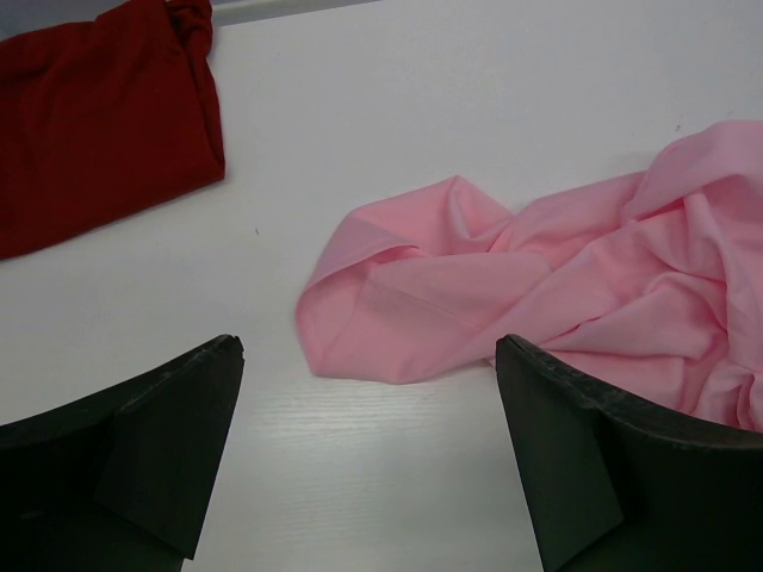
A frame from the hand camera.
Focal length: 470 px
Straight-line range from the fingertips to the cloth at pixel x=628, y=274: 251 mm.
